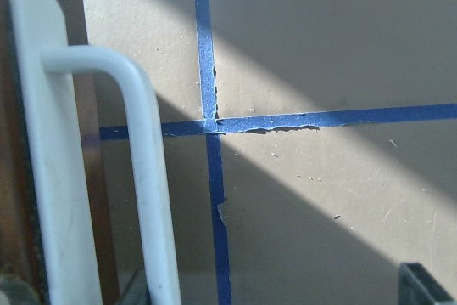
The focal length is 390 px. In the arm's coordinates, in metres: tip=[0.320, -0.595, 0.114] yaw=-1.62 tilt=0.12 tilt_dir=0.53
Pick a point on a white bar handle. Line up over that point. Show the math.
White bar handle: pixel (47, 61)
Going straight down, the gripper lands at: (277, 212)
Gap right in the image ≈ -0.069 m
Gap up in the image ≈ 0.082 m
Image right, in the arm's axes = (cos(yaw), sin(yaw)) = (cos(-1.62), sin(-1.62)) = (-0.049, -0.999)
Image up, in the arm's axes = (-sin(yaw), cos(yaw)) = (0.999, -0.049)
Move = gap right · image right + gap up · image up = -0.069 · (-0.049, -0.999) + 0.082 · (0.999, -0.049) = (0.085, 0.065) m
Target = tip + move = (0.320, -0.595) + (0.085, 0.065) = (0.405, -0.530) m
Length of the move = √(0.085² + 0.065²) = 0.107 m
Lined up already (within 0.02 m)? 0.107 ≥ 0.02, so no
